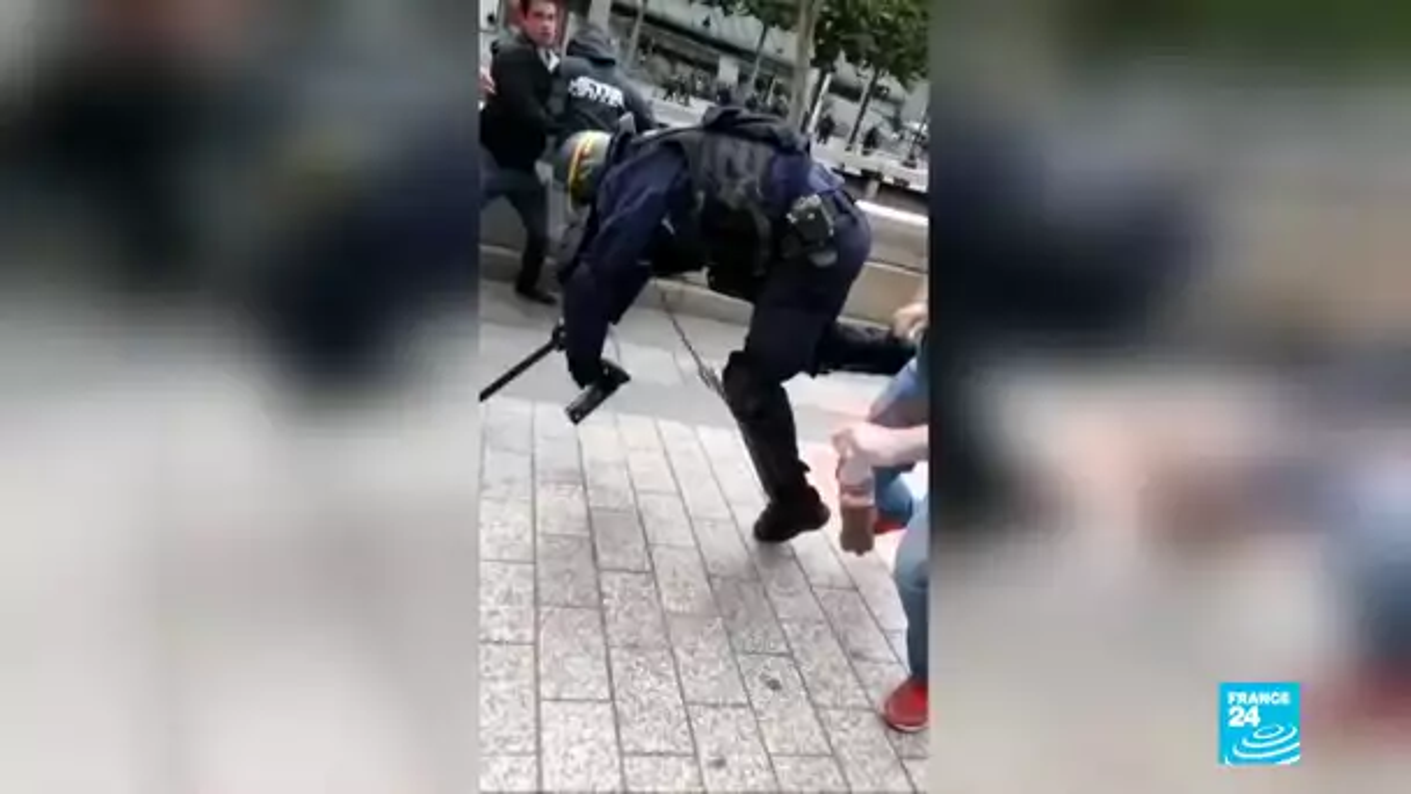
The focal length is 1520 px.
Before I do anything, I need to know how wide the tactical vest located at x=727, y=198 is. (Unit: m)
0.44 m
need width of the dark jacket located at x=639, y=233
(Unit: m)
0.65 m
